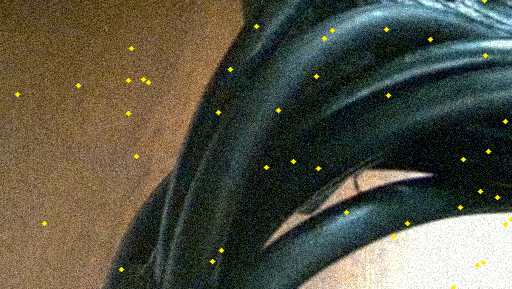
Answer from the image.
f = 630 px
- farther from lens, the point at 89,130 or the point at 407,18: The point at 89,130.
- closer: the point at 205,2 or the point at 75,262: The point at 75,262.
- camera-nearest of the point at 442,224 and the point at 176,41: The point at 442,224.
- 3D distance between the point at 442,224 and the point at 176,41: 34.3 centimetres.
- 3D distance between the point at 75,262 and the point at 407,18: 43.8 centimetres.
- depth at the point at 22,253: 48.9 centimetres.
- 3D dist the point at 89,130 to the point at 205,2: 23.8 centimetres.
